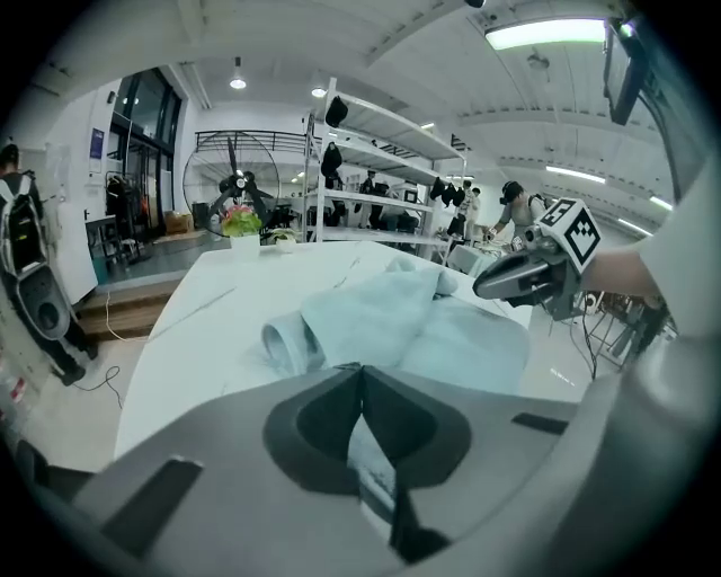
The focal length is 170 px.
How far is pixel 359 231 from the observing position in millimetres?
1816

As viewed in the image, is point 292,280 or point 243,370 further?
point 292,280

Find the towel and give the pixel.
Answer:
(390, 321)

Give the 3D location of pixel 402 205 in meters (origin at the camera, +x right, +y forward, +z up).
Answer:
(0.446, 1.639, 0.822)

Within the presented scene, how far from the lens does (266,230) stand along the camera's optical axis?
8.261 feet

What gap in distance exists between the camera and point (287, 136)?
4862 mm

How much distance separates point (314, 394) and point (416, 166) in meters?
2.04

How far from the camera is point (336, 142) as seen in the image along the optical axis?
1.09 metres

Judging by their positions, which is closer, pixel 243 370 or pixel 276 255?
pixel 243 370

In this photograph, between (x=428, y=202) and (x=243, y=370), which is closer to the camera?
(x=243, y=370)

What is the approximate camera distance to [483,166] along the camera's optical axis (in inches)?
145.31

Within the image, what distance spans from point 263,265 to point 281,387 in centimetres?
38.2

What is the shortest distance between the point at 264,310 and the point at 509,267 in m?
0.37

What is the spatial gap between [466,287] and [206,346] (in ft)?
1.66

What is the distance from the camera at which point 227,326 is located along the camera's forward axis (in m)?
0.18

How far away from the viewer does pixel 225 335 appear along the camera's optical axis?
0.17 metres

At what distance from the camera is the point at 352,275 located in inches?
14.99

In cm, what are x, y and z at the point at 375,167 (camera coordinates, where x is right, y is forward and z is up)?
(19.3, 179.3, 140.8)
